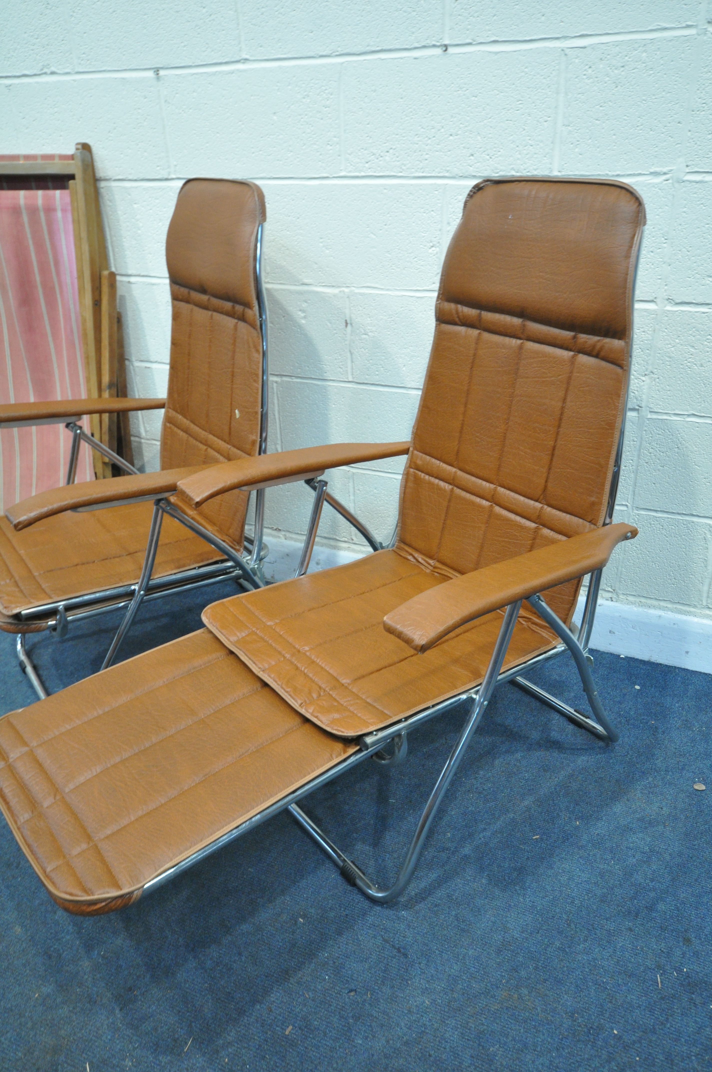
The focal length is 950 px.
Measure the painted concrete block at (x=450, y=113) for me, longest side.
Best guess, 41.4 centimetres.
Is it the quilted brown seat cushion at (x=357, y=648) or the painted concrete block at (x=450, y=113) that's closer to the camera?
Closer: the quilted brown seat cushion
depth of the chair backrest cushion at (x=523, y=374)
It's 165.0 centimetres away.
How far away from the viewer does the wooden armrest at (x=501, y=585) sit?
Its depth is about 130.5 centimetres.
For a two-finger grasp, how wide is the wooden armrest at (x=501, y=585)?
Around 5.7 centimetres across.
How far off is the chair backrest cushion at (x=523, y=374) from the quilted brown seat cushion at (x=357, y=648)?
That's roughly 55.3 centimetres.
